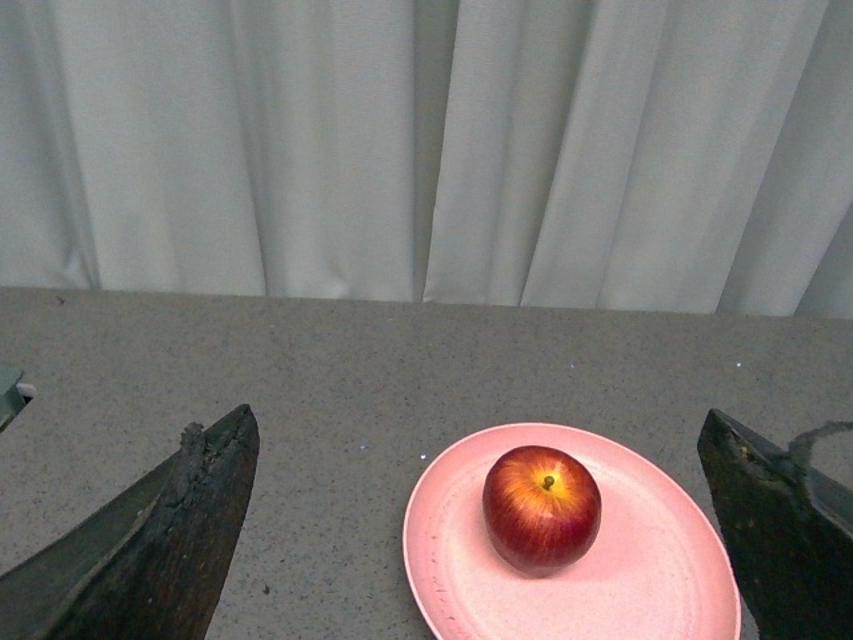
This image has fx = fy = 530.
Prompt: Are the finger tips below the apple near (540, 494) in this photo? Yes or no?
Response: No

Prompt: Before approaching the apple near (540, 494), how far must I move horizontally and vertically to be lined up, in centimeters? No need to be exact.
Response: Right 6 cm / down 20 cm

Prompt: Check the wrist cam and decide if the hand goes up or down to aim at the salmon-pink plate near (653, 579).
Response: Down

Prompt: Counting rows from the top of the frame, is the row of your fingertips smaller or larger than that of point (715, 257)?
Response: Larger

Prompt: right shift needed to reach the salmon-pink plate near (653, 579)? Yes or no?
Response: Yes

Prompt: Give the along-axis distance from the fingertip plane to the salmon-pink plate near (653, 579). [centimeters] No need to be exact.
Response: 15 cm

